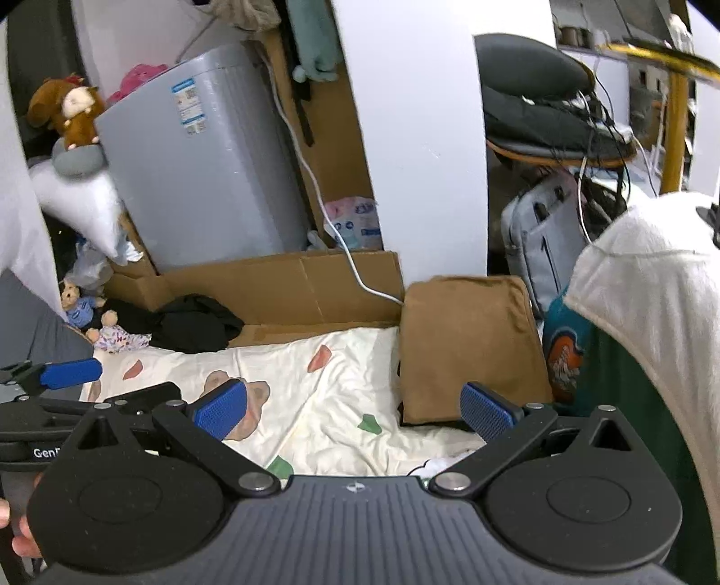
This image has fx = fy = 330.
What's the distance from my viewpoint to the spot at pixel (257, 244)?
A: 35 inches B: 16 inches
A
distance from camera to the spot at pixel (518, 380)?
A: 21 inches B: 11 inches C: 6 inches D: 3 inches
A
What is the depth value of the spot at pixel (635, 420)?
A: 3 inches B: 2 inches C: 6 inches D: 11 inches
D
